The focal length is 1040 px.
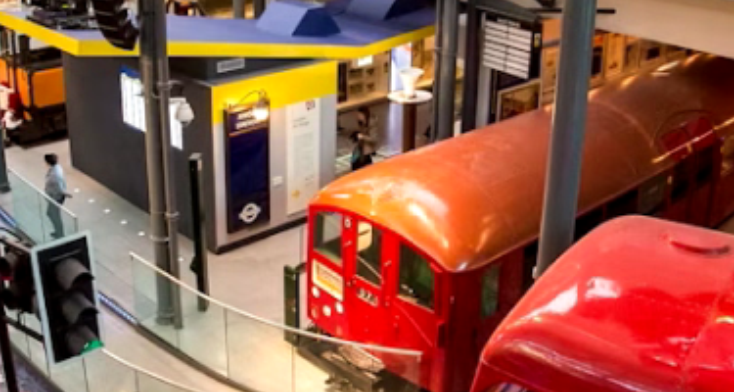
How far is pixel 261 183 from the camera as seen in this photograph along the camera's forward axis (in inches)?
624

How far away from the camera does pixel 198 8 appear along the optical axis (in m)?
24.2

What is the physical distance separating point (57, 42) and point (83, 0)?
1213 millimetres

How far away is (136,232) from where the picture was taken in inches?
640

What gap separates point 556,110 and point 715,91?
8380 millimetres

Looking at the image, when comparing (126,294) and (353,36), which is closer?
(126,294)

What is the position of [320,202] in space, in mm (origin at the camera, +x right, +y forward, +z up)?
(-533, 11727, -74)

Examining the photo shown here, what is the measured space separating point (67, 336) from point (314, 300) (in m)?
4.42

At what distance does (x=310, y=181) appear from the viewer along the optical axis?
655 inches

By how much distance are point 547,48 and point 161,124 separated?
7261 mm

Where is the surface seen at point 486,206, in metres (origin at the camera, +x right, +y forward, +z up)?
(1.26, 11.03, -0.11)

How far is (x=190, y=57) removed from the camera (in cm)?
1507

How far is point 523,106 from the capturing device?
673 inches

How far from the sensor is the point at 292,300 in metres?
12.9

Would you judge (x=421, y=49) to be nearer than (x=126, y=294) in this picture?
No

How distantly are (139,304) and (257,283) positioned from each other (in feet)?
6.80

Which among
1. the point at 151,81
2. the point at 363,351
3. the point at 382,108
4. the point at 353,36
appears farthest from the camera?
the point at 382,108

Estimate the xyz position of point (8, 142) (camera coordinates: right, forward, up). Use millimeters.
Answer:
(-7068, 20258, 1061)

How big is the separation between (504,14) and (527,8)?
1.26 ft

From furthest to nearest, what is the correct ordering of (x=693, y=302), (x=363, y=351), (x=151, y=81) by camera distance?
(x=151, y=81) → (x=363, y=351) → (x=693, y=302)

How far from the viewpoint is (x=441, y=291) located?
34.5 ft

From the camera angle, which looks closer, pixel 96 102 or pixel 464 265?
pixel 464 265

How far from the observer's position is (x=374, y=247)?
11.2m
